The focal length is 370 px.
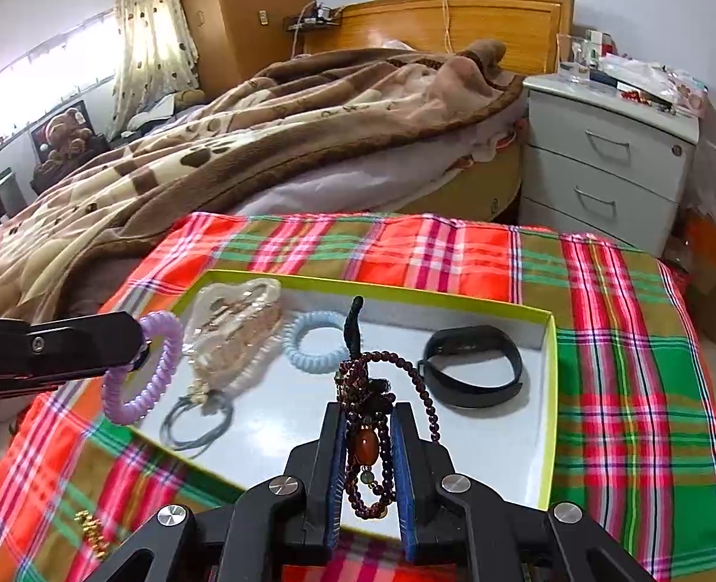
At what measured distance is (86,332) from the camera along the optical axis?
0.322 feet

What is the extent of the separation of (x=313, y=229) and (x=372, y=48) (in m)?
1.147

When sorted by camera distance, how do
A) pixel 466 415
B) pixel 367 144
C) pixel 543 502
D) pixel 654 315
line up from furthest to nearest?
1. pixel 367 144
2. pixel 654 315
3. pixel 466 415
4. pixel 543 502

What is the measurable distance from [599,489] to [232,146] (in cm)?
88.2

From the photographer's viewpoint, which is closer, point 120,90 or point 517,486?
point 517,486

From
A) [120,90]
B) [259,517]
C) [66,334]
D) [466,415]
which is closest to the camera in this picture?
[259,517]

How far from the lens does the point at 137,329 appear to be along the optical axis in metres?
0.112

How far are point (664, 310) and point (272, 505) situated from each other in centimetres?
32.6

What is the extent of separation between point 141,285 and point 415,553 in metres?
0.389

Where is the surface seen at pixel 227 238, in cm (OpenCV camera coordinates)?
(-14.6, -6.1, 39.1)

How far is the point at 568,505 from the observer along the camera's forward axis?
6.2 cm

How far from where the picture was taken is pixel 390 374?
0.231 meters

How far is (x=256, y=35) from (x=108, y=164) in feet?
3.579

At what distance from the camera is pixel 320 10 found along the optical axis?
4.797 ft

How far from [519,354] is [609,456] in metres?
0.088

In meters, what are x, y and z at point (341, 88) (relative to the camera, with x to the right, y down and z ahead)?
(-0.052, -0.606, 0.967)

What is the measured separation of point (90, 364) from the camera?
0.324 ft

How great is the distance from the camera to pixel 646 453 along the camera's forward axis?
152mm

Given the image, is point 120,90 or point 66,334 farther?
point 120,90

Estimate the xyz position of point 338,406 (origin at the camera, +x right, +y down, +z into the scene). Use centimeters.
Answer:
(-0.6, 3.7, 11.4)

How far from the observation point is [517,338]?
0.226 metres

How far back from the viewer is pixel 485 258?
297 mm
